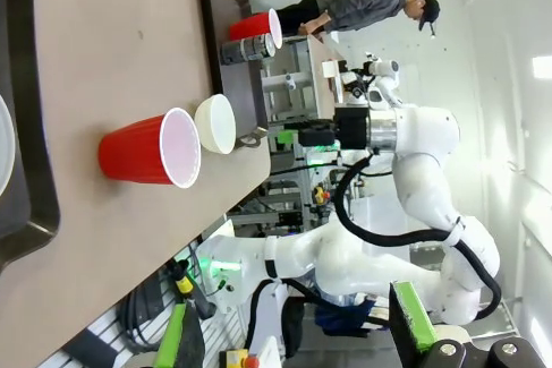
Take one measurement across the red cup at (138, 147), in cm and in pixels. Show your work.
Actual size ≈ 13.2 cm
Edge pixels: (99, 147), (200, 147)
Apparent size = 200 - 99 = 101 px
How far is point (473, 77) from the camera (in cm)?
473.2
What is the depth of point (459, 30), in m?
4.68
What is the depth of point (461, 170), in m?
4.93
